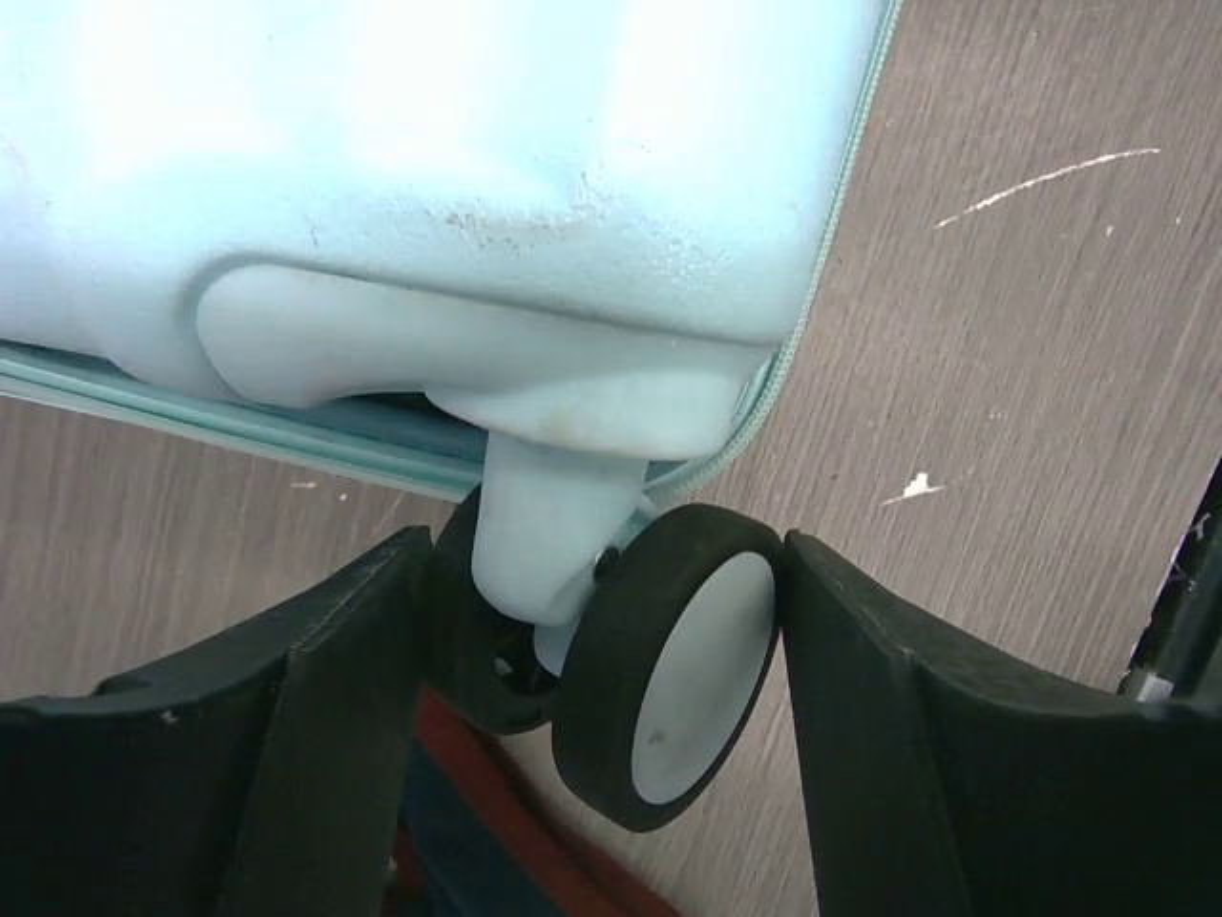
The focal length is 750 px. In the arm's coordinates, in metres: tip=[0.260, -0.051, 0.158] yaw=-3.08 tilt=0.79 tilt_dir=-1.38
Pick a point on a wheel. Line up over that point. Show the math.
Wheel: pixel (673, 648)
Spot straight below the gripper: (599, 547)
Gap right in the image ≈ 0.017 m
Gap up in the image ≈ -0.008 m
Image right, in the arm's axes = (cos(yaw), sin(yaw)) = (cos(-3.08), sin(-3.08)) = (-0.998, -0.062)
Image up, in the arm's axes = (-sin(yaw), cos(yaw)) = (0.062, -0.998)
Move = gap right · image right + gap up · image up = 0.017 · (-0.998, -0.062) + (-0.008) · (0.062, -0.998) = (-0.017, 0.007) m
Goal = tip + move = (0.260, -0.051) + (-0.017, 0.007) = (0.243, -0.044) m
Length of the move = √((-0.017)² + 0.007²) = 0.018 m
Lined up to begin with (within 0.02 m)? 0.018 < 0.02, so yes
